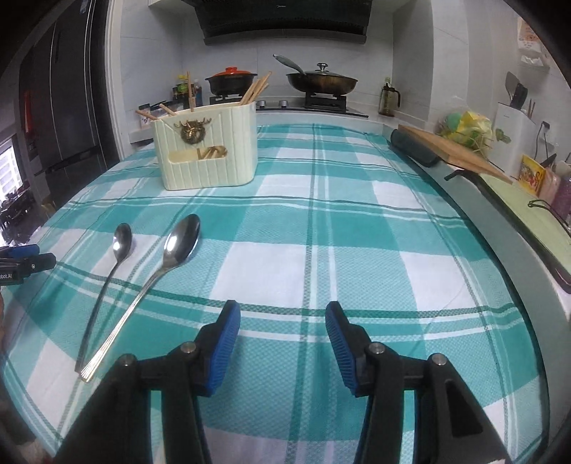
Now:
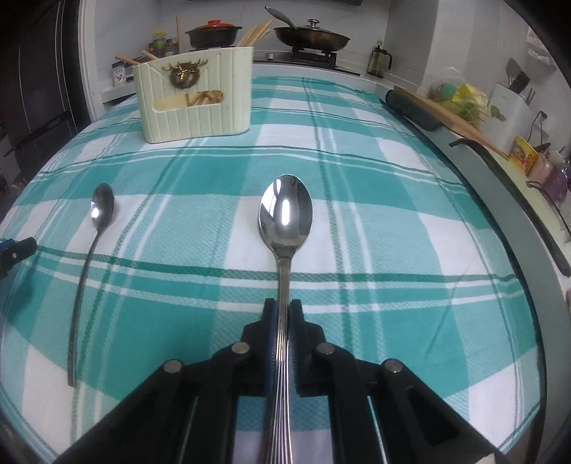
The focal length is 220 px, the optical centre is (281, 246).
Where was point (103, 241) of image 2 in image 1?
[121, 269]
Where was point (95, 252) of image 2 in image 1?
[114, 276]
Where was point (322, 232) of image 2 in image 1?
[296, 273]
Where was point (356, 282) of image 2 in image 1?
[319, 316]
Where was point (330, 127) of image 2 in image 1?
[327, 175]
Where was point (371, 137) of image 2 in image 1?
[367, 181]
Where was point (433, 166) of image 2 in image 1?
[430, 203]
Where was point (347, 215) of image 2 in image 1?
[323, 257]
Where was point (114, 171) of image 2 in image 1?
[135, 212]
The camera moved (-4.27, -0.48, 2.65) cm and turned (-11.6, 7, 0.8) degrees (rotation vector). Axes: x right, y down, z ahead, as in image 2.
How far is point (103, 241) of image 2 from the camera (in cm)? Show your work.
Match in image 1: (121, 269)
Lens distortion: too large to triangulate
Depth ≈ 14.4 cm
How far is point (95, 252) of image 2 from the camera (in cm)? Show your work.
Match in image 1: (114, 276)
Lens distortion: too large to triangulate
Depth ≈ 13.6 cm
